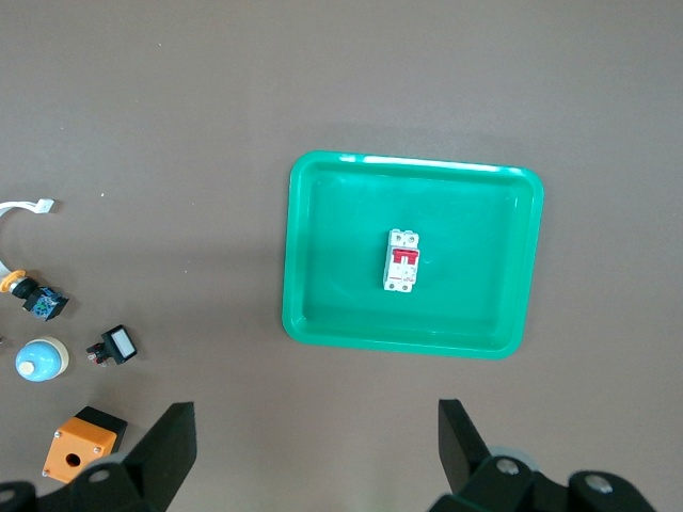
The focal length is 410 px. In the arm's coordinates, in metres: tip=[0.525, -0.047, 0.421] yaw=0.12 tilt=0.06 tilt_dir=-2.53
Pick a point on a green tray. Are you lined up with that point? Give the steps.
Green tray: pixel (320, 245)
Spot straight below the gripper: (349, 256)
Gap right in the image ≈ -0.041 m
Gap up in the image ≈ 0.015 m
Image right, in the arm's axes = (cos(yaw), sin(yaw)) = (cos(0.12), sin(0.12)) = (0.993, 0.120)
Image up, in the arm's axes = (-sin(yaw), cos(yaw)) = (-0.120, 0.993)
Move = gap right × image right + gap up × image up = -0.041 × (0.993, 0.120) + 0.015 × (-0.120, 0.993) = (-0.043, 0.010) m
Goal = tip + move = (0.525, -0.047) + (-0.043, 0.010) = (0.482, -0.037) m
Length of the move = √((-0.043)² + 0.010²) = 0.044 m
Lined up (within 0.02 m)? 0.044 ≥ 0.02, so no
